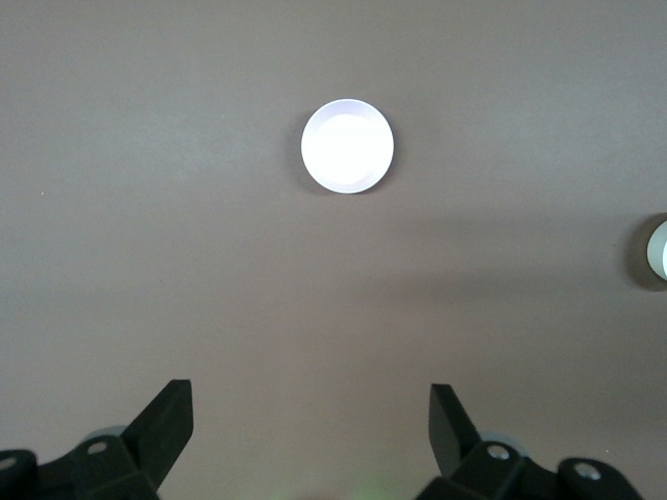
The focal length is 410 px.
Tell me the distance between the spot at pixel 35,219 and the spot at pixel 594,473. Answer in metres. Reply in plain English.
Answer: Best guess: 0.71m.
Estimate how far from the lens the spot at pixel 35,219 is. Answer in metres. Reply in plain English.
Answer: 0.59m or so.
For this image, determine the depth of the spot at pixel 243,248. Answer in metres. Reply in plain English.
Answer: 0.60m or so.
